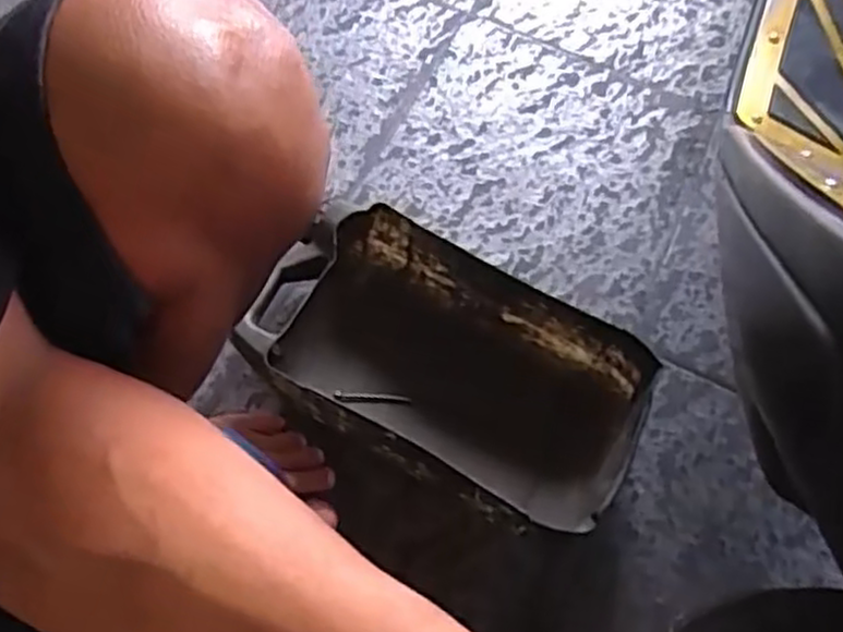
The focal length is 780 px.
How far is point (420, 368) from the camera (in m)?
0.594
